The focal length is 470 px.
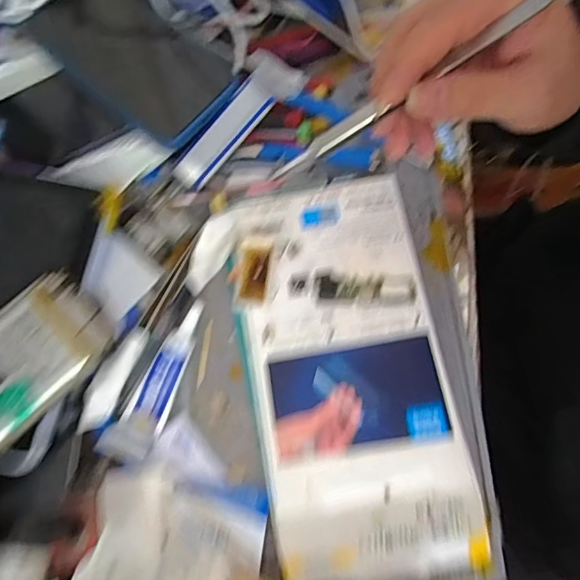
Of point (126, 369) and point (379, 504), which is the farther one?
point (126, 369)

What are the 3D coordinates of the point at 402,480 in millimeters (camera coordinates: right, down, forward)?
(66, 111, 275)

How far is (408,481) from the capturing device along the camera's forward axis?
0.275m

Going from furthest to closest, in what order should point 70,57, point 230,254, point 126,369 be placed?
point 70,57 > point 230,254 > point 126,369

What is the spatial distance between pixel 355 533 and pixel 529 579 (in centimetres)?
30.2

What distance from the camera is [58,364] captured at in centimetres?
28.1

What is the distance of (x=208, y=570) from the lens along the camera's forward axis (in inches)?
10.40

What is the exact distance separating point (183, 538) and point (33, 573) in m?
0.088

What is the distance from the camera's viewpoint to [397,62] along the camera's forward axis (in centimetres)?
23.0

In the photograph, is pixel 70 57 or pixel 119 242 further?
pixel 70 57

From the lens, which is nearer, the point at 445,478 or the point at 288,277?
the point at 445,478

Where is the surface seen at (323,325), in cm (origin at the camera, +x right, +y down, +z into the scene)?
(2.2, 2.3, 30.6)

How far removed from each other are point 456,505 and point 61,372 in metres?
0.242

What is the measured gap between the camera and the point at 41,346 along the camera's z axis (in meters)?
0.286

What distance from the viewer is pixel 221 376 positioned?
31.7 cm

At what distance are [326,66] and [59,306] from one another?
0.898 feet

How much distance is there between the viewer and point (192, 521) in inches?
10.94

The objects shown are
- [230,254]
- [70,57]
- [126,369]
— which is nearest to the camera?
[126,369]

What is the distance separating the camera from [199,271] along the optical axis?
12.97 inches

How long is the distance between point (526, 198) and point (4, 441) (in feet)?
1.825

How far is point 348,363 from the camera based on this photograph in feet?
0.978

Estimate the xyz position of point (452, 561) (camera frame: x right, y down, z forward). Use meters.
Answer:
(0.090, 0.149, 0.260)

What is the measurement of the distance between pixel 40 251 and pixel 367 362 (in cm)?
22.7
